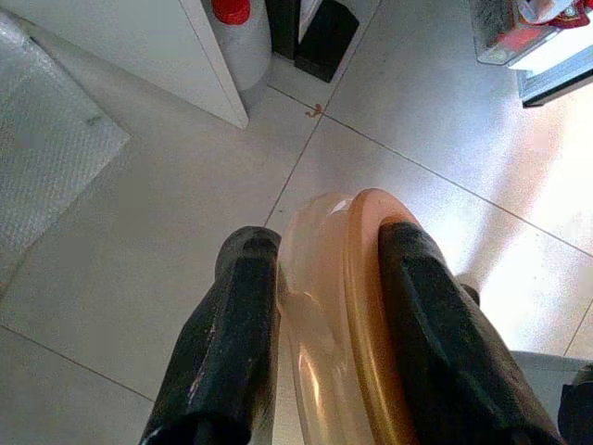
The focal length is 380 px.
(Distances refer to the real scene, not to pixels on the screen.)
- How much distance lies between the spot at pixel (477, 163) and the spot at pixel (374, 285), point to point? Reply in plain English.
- Straight line: 71.1 cm.
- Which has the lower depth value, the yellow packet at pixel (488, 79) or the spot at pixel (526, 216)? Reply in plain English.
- I don't see any yellow packet in this image.
